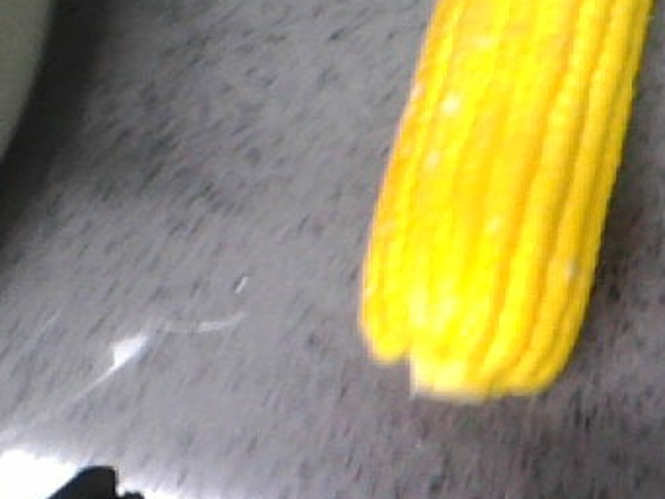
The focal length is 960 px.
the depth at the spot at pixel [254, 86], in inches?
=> Approx. 10.3 inches
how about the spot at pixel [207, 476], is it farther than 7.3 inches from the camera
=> Yes
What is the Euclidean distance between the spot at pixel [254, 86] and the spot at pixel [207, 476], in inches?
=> Approx. 4.0 inches
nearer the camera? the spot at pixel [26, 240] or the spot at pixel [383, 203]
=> The spot at pixel [383, 203]
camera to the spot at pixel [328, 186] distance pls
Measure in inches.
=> Approx. 9.9 inches
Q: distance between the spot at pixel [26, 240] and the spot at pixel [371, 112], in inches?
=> Approx. 3.8 inches
